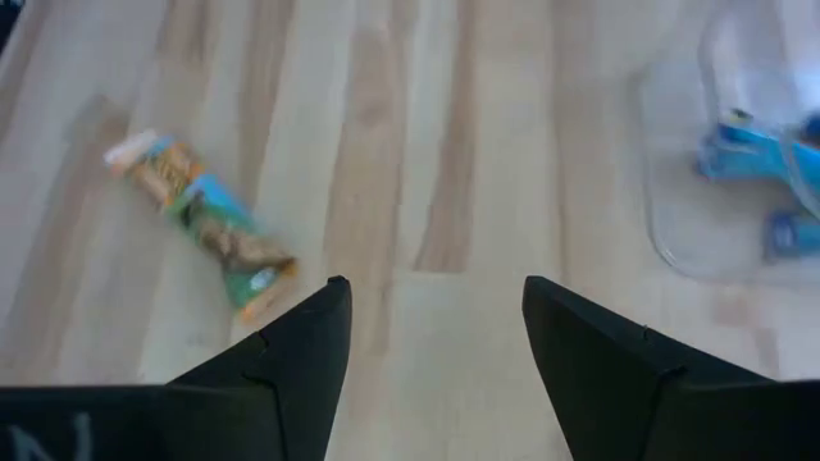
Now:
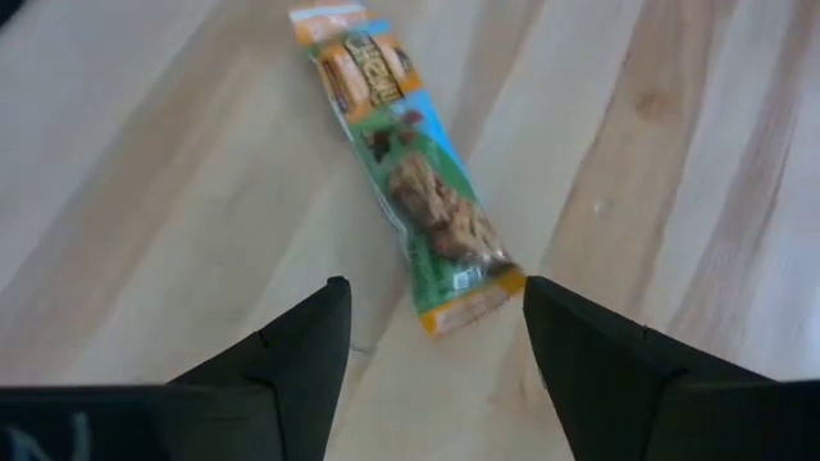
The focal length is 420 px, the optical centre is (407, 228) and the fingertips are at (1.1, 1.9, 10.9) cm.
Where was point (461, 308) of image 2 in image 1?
[262, 299]
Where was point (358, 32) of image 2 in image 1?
[154, 151]
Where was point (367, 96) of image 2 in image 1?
[168, 192]
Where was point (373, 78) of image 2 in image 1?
[169, 180]
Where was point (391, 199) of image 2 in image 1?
[204, 245]
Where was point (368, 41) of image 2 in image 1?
[162, 156]
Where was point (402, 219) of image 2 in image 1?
[215, 255]
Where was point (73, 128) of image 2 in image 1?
out of view
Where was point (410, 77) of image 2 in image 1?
[194, 167]
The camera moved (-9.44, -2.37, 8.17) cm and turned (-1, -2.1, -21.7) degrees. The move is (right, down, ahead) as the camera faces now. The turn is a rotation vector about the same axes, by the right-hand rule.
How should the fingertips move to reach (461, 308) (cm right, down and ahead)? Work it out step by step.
In image 1: (262, 299)
Lens distortion: small
Without the rotation = (262, 299) rotated by (1, 2.1, 21.7) degrees = (265, 236)
Disparity in x = 265 - 461 = -196 px
Pixels from centre = 265 - 407 = -142 px
Depth = (focal length × move right - pixels from centre × move ahead) / disparity = (420 × (-9.44) - (-142) × 8.17) / (-196) = (-3964.8 - (-1160.14)) / (-196) = -2804.66 / (-196) = 14.3 cm
Right of the camera = (x - centre x) × depth / focal length = (461 - 407) × 14.3 / 420 = 1.8 cm
Down from the camera = (y - centre y) × depth / focal length = (308 - 228) × 14.3 / 420 = 2.7 cm
Offset = (right, down, depth) - fingertips = (1.8, 2.7, 14.3) - (1.1, 1.9, 10.9) = (0.7, 0.8, 3.4) cm
Is that point where the fingertips would close? no
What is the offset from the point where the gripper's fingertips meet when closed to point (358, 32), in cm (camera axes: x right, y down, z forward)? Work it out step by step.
In image 1: (154, 151)
Lens distortion: small
Without the rotation = (154, 151) rotated by (1, 2.1, 21.7) degrees = (220, 61)
Disparity in x = 220 - 358 = -138 px
Pixels from centre = 220 - 407 = -187 px
Depth = (focal length × move right - pixels from centre × move ahead) / disparity = (420 × (-9.44) - (-187) × 8.17) / (-138) = (-3964.8 - (-1527.79)) / (-138) = -2437.01 / (-138) = 17.7 cm
Right of the camera = (x - centre x) × depth / focal length = (358 - 407) × 17.7 / 420 = -2.1 cm
Down from the camera = (y - centre y) × depth / focal length = (32 - 228) × 17.7 / 420 = -8.3 cm
Offset = (right, down, depth) - fingertips = (-2.1, -8.3, 17.7) - (1.1, 1.9, 10.9) = (-3.2, -10.2, 6.8) cm
Is that point where the fingertips would close? no
